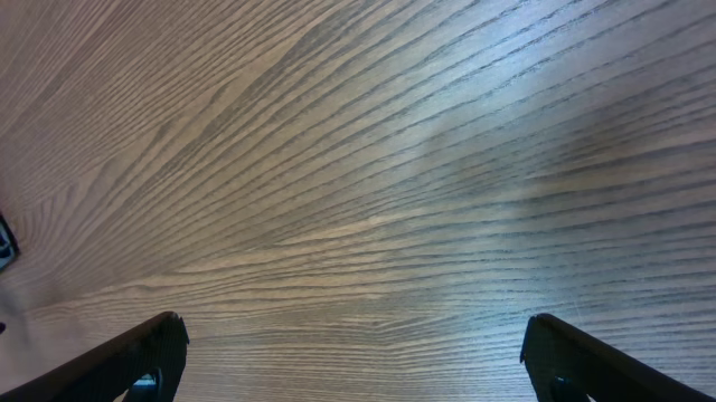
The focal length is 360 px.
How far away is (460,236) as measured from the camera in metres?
0.209

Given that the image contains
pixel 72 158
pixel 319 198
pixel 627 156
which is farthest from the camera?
pixel 72 158

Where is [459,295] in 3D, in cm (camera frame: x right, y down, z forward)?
(6.3, 5.8, 22.0)

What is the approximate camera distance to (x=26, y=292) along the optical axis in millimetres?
530

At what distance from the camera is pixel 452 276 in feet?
0.716

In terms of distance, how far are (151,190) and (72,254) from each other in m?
0.201

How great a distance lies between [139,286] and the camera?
1.255ft

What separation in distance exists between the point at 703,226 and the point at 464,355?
0.140 meters

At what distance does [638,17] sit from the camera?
148mm

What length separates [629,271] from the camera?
0.175 meters

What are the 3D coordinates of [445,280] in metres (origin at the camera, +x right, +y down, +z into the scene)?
(0.055, 0.050, 0.221)

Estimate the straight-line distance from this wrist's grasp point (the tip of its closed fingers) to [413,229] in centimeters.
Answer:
13.2

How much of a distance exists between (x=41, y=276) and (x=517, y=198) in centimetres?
60.0

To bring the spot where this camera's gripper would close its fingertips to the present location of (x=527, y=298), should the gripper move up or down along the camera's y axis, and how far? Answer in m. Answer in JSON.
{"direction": "down", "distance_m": 0.021}

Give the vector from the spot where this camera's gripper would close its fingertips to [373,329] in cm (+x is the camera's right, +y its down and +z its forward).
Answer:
(1.3, 5.8, 16.2)

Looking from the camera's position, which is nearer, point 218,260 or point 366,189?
point 366,189

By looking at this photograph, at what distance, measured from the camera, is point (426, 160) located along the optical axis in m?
0.205

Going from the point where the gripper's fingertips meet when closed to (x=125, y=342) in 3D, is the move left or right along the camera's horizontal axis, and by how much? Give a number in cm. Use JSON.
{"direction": "left", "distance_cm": 4.6}

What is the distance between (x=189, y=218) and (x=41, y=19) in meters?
0.229

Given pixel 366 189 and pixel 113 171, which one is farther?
pixel 113 171

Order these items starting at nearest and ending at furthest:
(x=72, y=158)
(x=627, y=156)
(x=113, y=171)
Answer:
1. (x=627, y=156)
2. (x=113, y=171)
3. (x=72, y=158)

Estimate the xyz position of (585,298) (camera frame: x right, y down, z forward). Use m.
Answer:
(0.120, 0.052, 0.188)

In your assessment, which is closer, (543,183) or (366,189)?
(543,183)

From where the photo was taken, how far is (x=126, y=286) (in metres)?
0.393

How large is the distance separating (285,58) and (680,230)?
0.225 m

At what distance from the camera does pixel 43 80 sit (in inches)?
13.95

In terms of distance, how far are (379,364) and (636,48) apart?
237 mm
